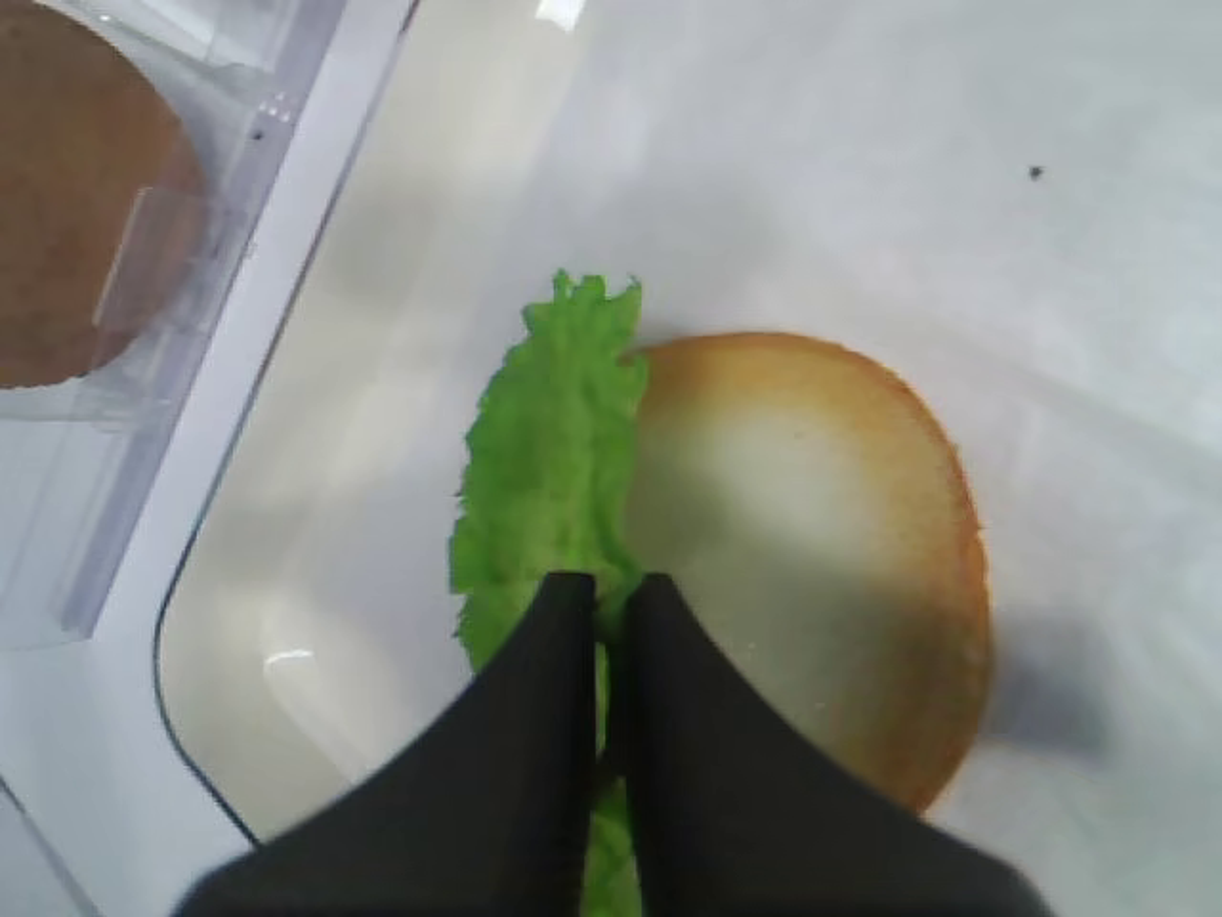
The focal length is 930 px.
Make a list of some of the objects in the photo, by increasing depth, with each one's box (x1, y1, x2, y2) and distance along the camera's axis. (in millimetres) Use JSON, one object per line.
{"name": "bread bun", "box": [626, 334, 991, 810], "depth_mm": 160}
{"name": "white tray", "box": [162, 0, 1222, 917], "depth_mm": 162}
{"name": "brown round patty", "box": [0, 0, 204, 388], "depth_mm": 224}
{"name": "clear plastic container", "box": [0, 0, 344, 648], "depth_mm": 292}
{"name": "white tray", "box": [0, 0, 411, 917], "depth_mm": 294}

